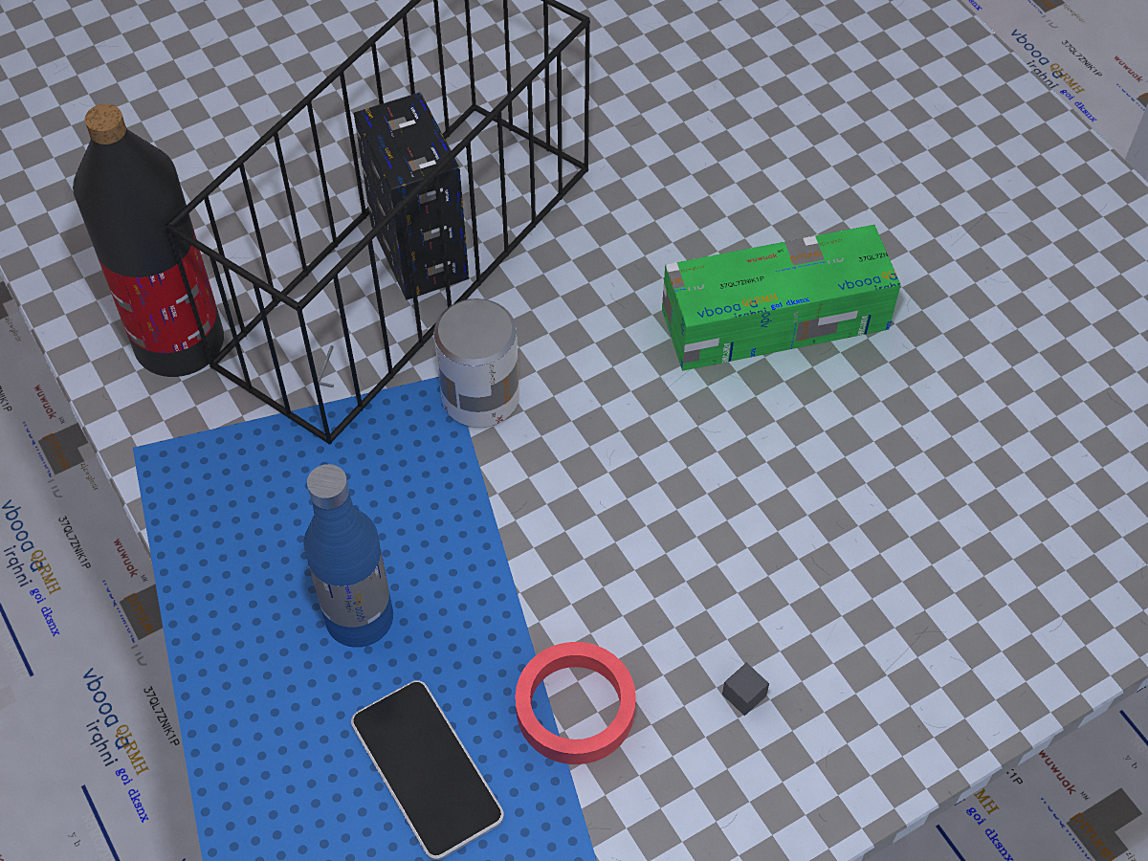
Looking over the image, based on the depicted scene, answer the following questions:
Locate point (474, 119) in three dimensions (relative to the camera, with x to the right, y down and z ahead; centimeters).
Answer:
(-10.5, -33.1, 179.3)

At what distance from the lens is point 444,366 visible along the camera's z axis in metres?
1.516

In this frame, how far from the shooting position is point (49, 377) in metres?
2.436

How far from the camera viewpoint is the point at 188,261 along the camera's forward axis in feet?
4.941

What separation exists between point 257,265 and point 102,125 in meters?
0.334

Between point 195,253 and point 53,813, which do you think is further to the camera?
point 53,813

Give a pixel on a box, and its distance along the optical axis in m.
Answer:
(779,297), 1.575 m

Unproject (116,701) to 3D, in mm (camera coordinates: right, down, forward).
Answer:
(-588, 348, 2165)

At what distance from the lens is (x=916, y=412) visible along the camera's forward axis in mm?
1592

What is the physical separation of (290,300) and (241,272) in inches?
2.09

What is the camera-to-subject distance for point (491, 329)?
1.508 meters

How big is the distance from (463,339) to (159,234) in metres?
0.277

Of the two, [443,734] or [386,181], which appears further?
[386,181]

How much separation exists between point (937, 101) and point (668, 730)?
78.1cm

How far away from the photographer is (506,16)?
5.399ft

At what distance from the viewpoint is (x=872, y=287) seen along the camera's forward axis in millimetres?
1581

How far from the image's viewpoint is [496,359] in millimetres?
1495

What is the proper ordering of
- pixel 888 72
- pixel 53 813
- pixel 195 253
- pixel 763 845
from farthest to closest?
pixel 53 813 > pixel 888 72 > pixel 195 253 > pixel 763 845
